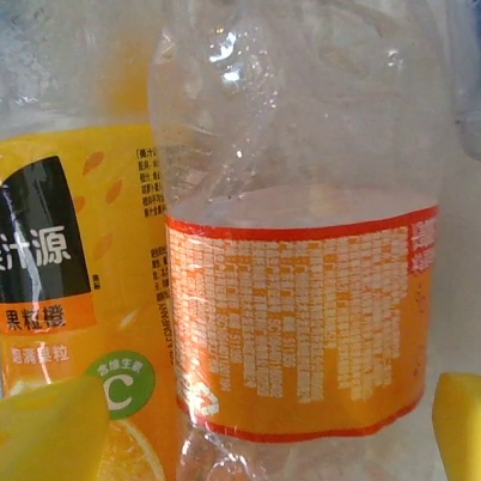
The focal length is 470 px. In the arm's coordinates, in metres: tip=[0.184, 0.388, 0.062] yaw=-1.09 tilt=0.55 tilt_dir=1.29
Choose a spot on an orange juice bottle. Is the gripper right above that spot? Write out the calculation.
Orange juice bottle: at (90, 205)
Going straight down, the gripper lands at: (268, 399)
Offset right in the image ~ -0.042 m
Offset up in the image ~ 0.039 m
Image right, in the arm's axes = (cos(yaw), sin(yaw)) = (cos(-1.09), sin(-1.09)) = (0.462, -0.887)
Image up, in the arm's axes = (-sin(yaw), cos(yaw)) = (0.887, 0.462)
Move = offset right * image right + offset up * image up = -0.042 * (0.462, -0.887) + 0.039 * (0.887, 0.462) = (0.015, 0.055) m
Goal = tip + move = (0.184, 0.388) + (0.015, 0.055) = (0.199, 0.443) m
Length of the move = sqrt(0.015**2 + 0.055**2) = 0.057 m
Lined up (within 0.02 m)? 0.057 >= 0.02, so no
